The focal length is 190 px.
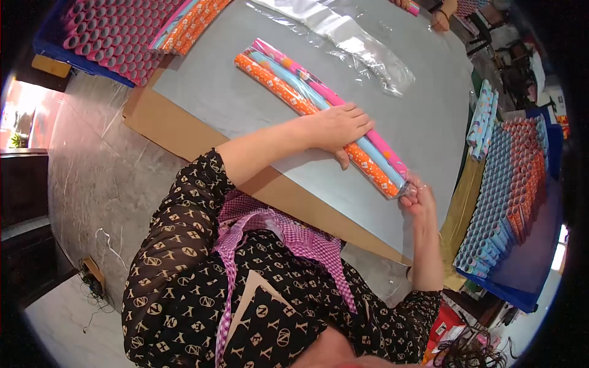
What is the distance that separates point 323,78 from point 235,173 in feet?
0.990

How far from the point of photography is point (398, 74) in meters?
0.358

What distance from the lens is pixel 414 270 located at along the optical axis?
321 millimetres

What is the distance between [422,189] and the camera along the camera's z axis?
327mm

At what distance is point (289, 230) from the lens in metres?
0.302

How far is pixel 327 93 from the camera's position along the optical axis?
356 millimetres

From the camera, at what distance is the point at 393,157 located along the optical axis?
36.6 centimetres

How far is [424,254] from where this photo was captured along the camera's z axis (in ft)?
1.009

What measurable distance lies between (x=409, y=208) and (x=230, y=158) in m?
0.384

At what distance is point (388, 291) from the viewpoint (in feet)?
3.345

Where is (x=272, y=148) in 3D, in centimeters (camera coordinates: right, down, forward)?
(-2.2, -5.4, 29.5)

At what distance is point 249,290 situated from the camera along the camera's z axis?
0.530ft

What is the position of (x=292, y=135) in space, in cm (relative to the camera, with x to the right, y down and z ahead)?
(1.0, -7.6, 30.1)

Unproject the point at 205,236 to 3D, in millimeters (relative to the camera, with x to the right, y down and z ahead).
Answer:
(-96, 64, 206)
